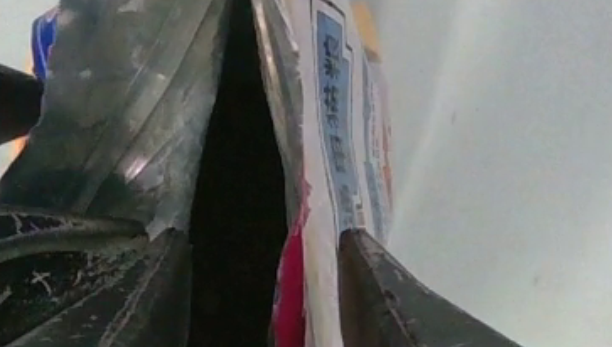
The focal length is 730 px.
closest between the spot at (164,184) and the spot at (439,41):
the spot at (164,184)
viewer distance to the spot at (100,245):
13.3 centimeters
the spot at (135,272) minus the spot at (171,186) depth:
-2.5 centimeters
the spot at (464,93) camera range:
46.2 centimeters
